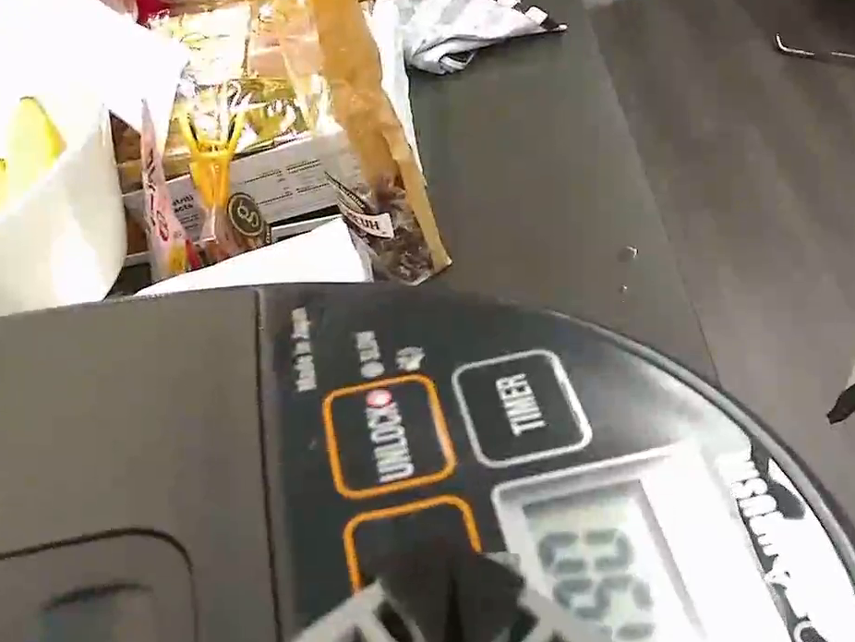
Question: With an aperture of 4 centimetres, is the gripper too narrow for the orange-outlined UNLOCK key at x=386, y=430? Answer yes or no.
Answer: No.

Question: camera frame: the location of the orange-outlined button at x=460, y=506 relative to the orange-outlined UNLOCK key at x=386, y=430, as left/right, up/down, forward/back distances? Give it in centimetres.
Answer: 1.2 centimetres to the right / 1.0 centimetres down / 1.1 centimetres back.

